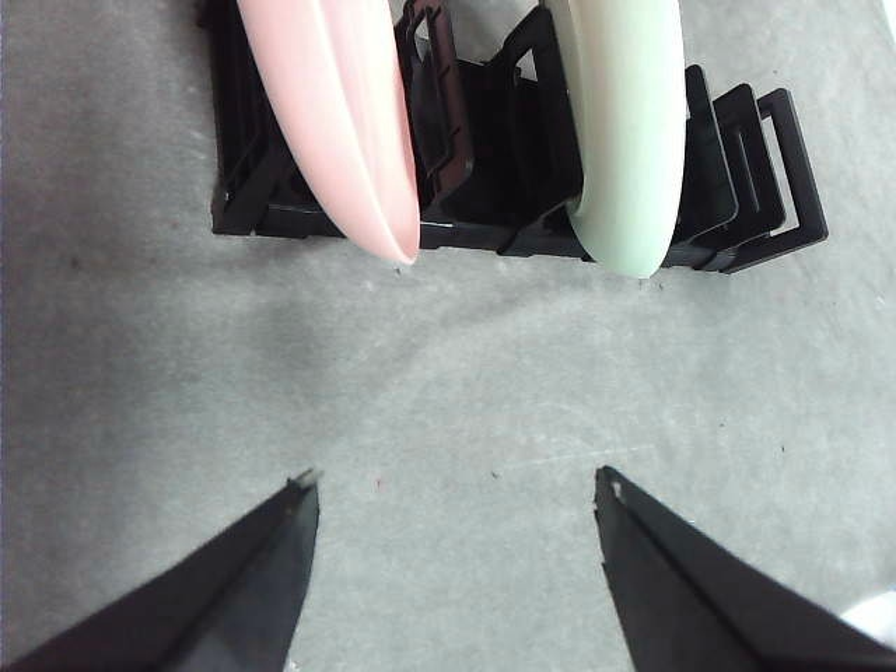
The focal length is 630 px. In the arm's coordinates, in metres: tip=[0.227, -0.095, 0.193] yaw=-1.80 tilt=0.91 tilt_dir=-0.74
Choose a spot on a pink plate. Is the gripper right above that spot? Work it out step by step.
Pink plate: pixel (335, 114)
Going straight down, the gripper lands at: (237, 552)
Gap right in the picture ≈ -0.022 m (as if seen from straight overhead; perspective puts the point's pixel right of the landing spot)
Gap up in the picture ≈ 0.105 m
Picture right, in the arm's axes = (cos(yaw), sin(yaw)) = (cos(-1.80), sin(-1.80)) = (-0.227, -0.974)
Picture up, in the arm's axes = (-sin(yaw), cos(yaw)) = (0.974, -0.227)
Move = gap right × picture right + gap up × picture up = -0.022 × (-0.227, -0.974) + 0.105 × (0.974, -0.227) = (0.107, -0.002) m
Goal = tip + move = (0.227, -0.095) + (0.107, -0.002) = (0.334, -0.097) m
Distance to move = √(0.107² + (-0.002)²) = 0.107 m
Lined up (within 0.02 m)? 0.107 ≥ 0.02, so no
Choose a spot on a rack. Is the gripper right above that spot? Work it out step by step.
Rack: pixel (485, 156)
Going straight down, the gripper lands at: (237, 552)
Gap right in the picture ≈ 0.103 m
Gap up in the picture ≈ 0.218 m
Picture right, in the arm's axes = (cos(yaw), sin(yaw)) = (cos(-1.80), sin(-1.80)) = (-0.227, -0.974)
Picture up, in the arm's axes = (-sin(yaw), cos(yaw)) = (0.974, -0.227)
Move = gap right × picture right + gap up × picture up = 0.103 × (-0.227, -0.974) + 0.218 × (0.974, -0.227) = (0.189, -0.150) m
Goal = tip + move = (0.227, -0.095) + (0.189, -0.150) = (0.416, -0.245) m
Distance to move = √(0.189² + (-0.150)²) = 0.241 m
Lined up (within 0.02 m)? 0.241 ≥ 0.02, so no
